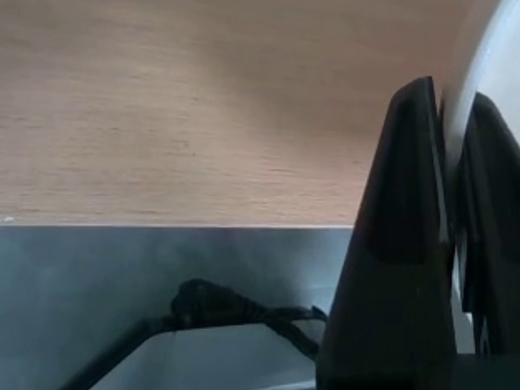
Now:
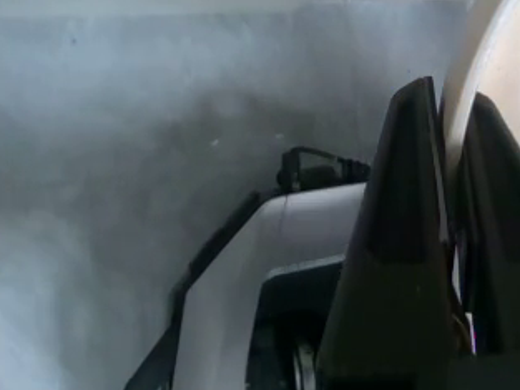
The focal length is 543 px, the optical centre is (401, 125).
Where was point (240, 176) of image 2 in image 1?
[130, 311]
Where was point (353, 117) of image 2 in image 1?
[260, 258]
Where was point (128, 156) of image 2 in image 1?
[12, 283]
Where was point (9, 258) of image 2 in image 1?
out of view
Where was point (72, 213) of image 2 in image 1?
out of view
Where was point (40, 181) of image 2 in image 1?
out of view
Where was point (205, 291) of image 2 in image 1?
out of view
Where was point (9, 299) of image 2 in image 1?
out of view
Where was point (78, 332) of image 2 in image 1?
out of view
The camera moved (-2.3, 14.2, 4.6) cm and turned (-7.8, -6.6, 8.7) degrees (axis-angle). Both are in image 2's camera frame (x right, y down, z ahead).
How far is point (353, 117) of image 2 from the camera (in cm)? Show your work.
Same point in image 1: (260, 258)
Lens distortion: small
Corrected for the turn = (260, 258) rotated by (7.8, 6.6, -8.7) degrees = (343, 194)
Shift in y = 194 - 117 = 77 px
Pixels from centre = 194 - 125 = 69 px
Depth = (focal length * move down - pixels from centre * move ahead) / shift = (543 * 14.2 - 69 * 4.6) / 77 = (7710.6 - 317.4) / 77 = 7393.2 / 77 = 96.0 cm
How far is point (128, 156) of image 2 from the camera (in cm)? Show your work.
Same point in image 1: (12, 283)
Lens distortion: too large to triangulate
Estimated depth ≈ 79.3 cm
